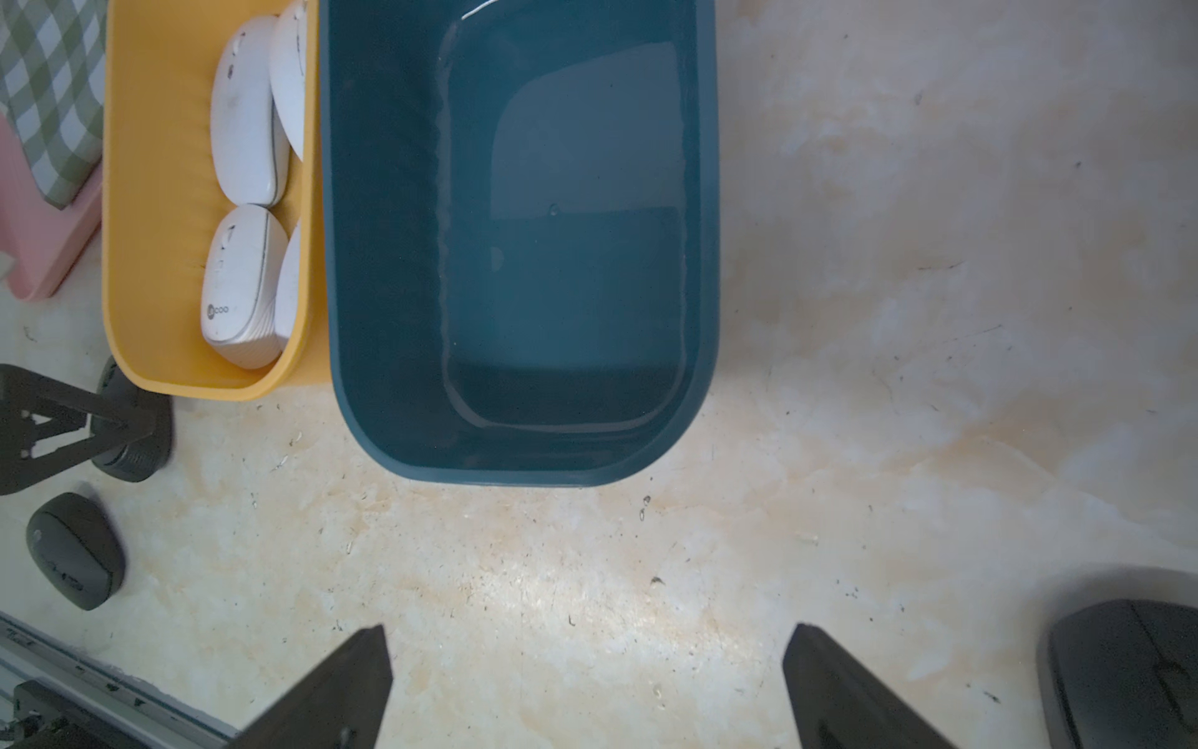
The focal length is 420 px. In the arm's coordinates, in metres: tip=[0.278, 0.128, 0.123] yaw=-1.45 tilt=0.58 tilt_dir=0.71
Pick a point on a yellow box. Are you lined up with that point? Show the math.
Yellow box: pixel (168, 204)
Spot straight below the gripper: (672, 511)
Gap right in the image ~ -0.294 m
Gap up in the image ~ 0.158 m
Image right, in the arm's axes = (cos(yaw), sin(yaw)) = (cos(-1.45), sin(-1.45)) = (0.121, -0.993)
Image up, in the arm's axes = (-sin(yaw), cos(yaw)) = (0.993, 0.121)
Move = gap right * image right + gap up * image up = -0.294 * (0.121, -0.993) + 0.158 * (0.993, 0.121) = (0.121, 0.311) m
Goal = tip + move = (0.278, 0.128) + (0.121, 0.311) = (0.399, 0.439) m
Length of the move = sqrt(0.121**2 + 0.311**2) = 0.334 m
Lined up (within 0.02 m)? 0.334 >= 0.02, so no
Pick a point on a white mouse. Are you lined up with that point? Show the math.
White mouse: pixel (251, 154)
Spot straight below the gripper: (672, 511)
Gap right in the image ~ -0.246 m
Gap up in the image ~ 0.186 m
Image right, in the arm's axes = (cos(yaw), sin(yaw)) = (cos(-1.45), sin(-1.45)) = (0.121, -0.993)
Image up, in the arm's axes = (-sin(yaw), cos(yaw)) = (0.993, 0.121)
Move = gap right * image right + gap up * image up = -0.246 * (0.121, -0.993) + 0.186 * (0.993, 0.121) = (0.155, 0.267) m
Goal = tip + move = (0.278, 0.128) + (0.155, 0.267) = (0.433, 0.395) m
Length of the move = sqrt(0.155**2 + 0.267**2) = 0.309 m
Lined up (within 0.02 m)? 0.309 >= 0.02, so no
